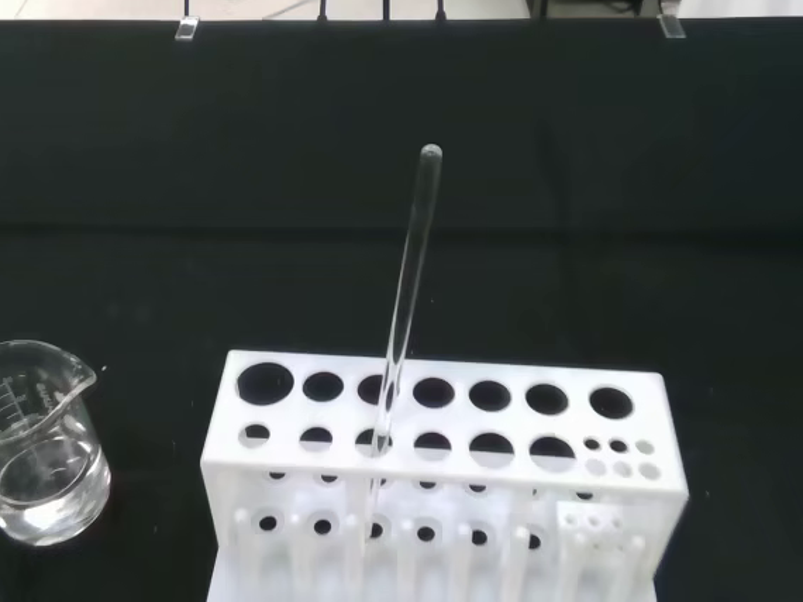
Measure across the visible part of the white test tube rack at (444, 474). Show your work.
Actual span: about 22.7 cm
Edges: (203, 475), (685, 475)
Span in pixels = 685 - 203 = 482 px
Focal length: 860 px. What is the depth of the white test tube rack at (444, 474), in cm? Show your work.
Distance = focal length * actual span / span in pixels = 860 * 22.7 / 482 = 40.5 cm
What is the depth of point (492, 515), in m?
0.479
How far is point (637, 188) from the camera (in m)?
0.695
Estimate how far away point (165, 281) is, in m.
0.628
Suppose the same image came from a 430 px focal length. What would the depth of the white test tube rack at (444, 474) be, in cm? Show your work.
Distance = focal length * actual span / span in pixels = 430 * 22.7 / 482 = 20.3 cm
